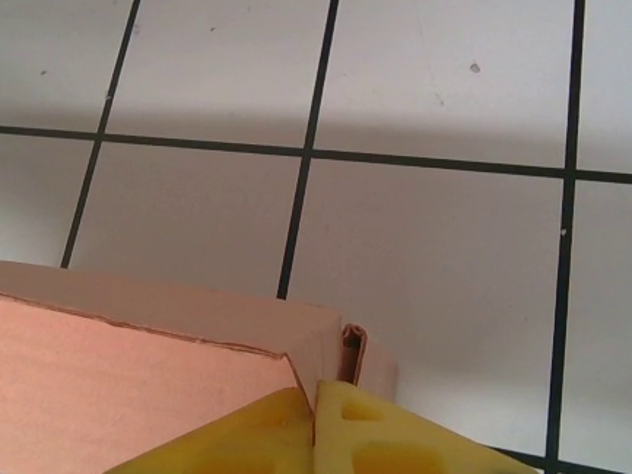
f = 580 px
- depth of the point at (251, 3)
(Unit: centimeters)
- 25.9 cm
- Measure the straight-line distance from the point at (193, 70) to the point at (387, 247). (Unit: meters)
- 0.121 m
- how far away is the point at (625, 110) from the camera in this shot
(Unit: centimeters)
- 21.2 cm
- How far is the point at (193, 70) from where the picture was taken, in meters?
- 0.257 m
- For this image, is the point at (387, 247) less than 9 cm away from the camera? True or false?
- false
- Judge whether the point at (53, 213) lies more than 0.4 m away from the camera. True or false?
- false
